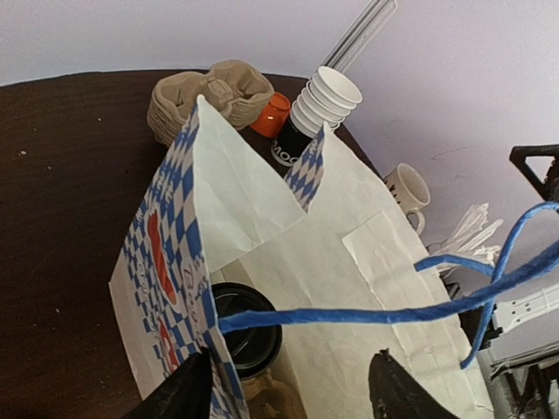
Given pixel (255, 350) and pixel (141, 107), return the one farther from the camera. pixel (141, 107)
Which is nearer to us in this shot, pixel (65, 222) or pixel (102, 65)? pixel (65, 222)
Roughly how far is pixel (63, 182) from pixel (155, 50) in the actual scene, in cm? 33.3cm
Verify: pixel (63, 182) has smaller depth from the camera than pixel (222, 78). yes
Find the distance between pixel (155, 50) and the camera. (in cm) 48.1cm
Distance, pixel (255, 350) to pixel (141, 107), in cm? 44.6cm
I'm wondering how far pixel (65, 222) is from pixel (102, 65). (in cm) 33.5cm
